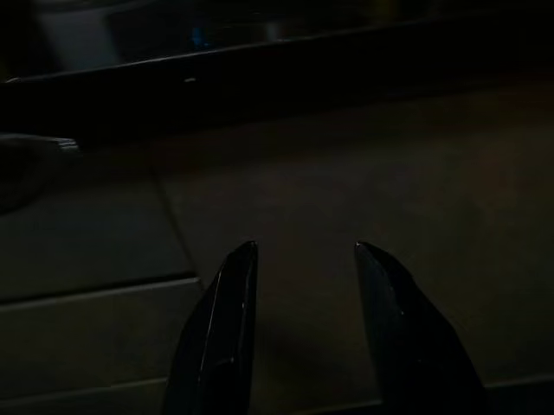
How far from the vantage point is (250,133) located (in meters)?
0.282

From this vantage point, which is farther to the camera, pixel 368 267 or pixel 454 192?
pixel 454 192

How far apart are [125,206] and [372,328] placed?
10.93 inches

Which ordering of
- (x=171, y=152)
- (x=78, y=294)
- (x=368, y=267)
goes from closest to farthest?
1. (x=368, y=267)
2. (x=171, y=152)
3. (x=78, y=294)

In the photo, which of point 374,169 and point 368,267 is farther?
point 374,169

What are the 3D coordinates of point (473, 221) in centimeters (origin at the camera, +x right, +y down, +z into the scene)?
(20.8, 2.5, 37.0)

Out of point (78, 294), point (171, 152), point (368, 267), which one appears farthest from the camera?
point (78, 294)

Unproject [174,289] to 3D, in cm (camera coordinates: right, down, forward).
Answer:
(-11.7, 10.3, 39.7)

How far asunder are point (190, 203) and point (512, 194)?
1.040 ft

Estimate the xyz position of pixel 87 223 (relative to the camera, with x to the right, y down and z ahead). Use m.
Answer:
(-0.176, 0.023, 0.325)

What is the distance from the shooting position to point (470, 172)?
329 millimetres

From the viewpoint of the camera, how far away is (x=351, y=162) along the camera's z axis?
0.309 metres

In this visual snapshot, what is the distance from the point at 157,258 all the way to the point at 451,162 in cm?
30.2

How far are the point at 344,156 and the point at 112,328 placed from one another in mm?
363

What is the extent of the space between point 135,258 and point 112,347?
7.72 inches

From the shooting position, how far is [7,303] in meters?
0.400

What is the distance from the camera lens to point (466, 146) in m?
0.310

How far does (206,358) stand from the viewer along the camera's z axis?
66mm

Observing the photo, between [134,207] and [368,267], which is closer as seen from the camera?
[368,267]

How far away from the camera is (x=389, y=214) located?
353 millimetres

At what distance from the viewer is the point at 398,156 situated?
0.310 meters

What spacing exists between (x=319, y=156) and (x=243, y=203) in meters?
0.083

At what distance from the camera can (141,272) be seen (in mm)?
375
